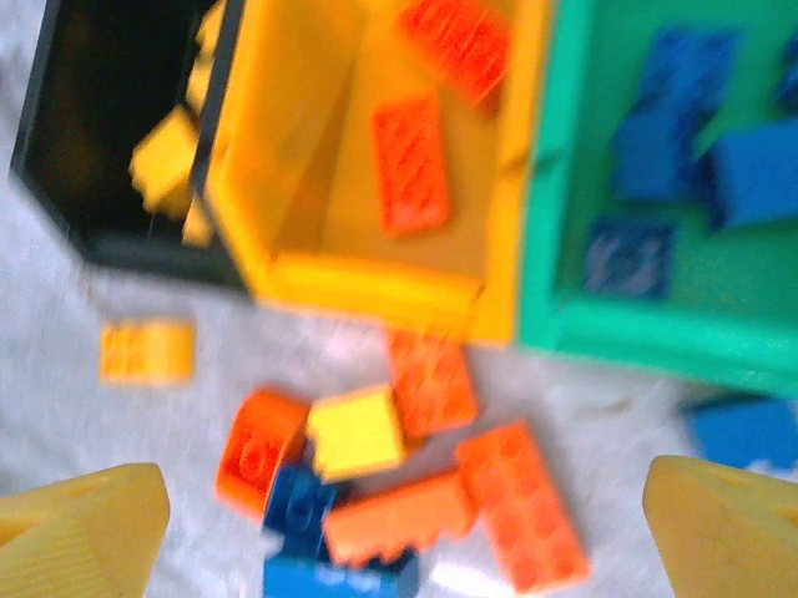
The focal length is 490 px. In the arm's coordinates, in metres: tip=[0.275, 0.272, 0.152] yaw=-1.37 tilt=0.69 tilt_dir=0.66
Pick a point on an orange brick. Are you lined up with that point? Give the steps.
Orange brick: pixel (508, 482)
Spot straight below the gripper: (503, 426)
Error right in the picture: about 0.001 m
Error up in the picture: about -0.023 m
Picture right, in the arm's axes = (cos(yaw), sin(yaw)) = (cos(-1.37), sin(-1.37)) = (0.199, -0.980)
Picture up, in the arm's axes = (-sin(yaw), cos(yaw)) = (0.980, 0.199)
Move = error right * picture right + error up * picture up = 0.001 * (0.199, -0.980) + (-0.023) * (0.980, 0.199) = (-0.022, -0.006) m
Target = tip + move = (0.275, 0.272) + (-0.022, -0.006) = (0.253, 0.266) m
Distance to move = sqrt((-0.022)^2 + (-0.006)^2) = 0.023 m
Lined up (within 0.02 m)? 0.023 >= 0.02, so no
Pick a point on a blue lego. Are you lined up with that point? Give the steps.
Blue lego: pixel (292, 576)
Spot straight below the gripper: (503, 426)
Error right in the picture: about -0.093 m
Error up in the picture: about -0.065 m
Picture right, in the arm's axes = (cos(yaw), sin(yaw)) = (cos(-1.37), sin(-1.37)) = (0.199, -0.980)
Picture up, in the arm's axes = (-sin(yaw), cos(yaw)) = (0.980, 0.199)
Move = error right * picture right + error up * picture up = -0.093 * (0.199, -0.980) + (-0.065) * (0.980, 0.199) = (-0.082, 0.078) m
Target = tip + move = (0.275, 0.272) + (-0.082, 0.078) = (0.193, 0.350) m
Distance to move = sqrt((-0.082)^2 + 0.078^2) = 0.113 m
Lined up (within 0.02 m)? 0.113 >= 0.02, so no
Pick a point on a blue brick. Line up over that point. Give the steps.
Blue brick: pixel (630, 252)
Spot straight below the gripper: (503, 426)
Error right in the picture: about 0.054 m
Error up in the picture: about 0.066 m
Picture right, in the arm's axes = (cos(yaw), sin(yaw)) = (cos(-1.37), sin(-1.37)) = (0.199, -0.980)
Picture up, in the arm's axes = (-sin(yaw), cos(yaw)) = (0.980, 0.199)
Move = error right * picture right + error up * picture up = 0.054 * (0.199, -0.980) + 0.066 * (0.980, 0.199) = (0.075, -0.040) m
Target = tip + move = (0.275, 0.272) + (0.075, -0.040) = (0.350, 0.232) m
Distance to move = sqrt(0.075^2 + (-0.040)^2) = 0.085 m
Lined up before the move (within 0.02 m)? 0.085 >= 0.02, so no
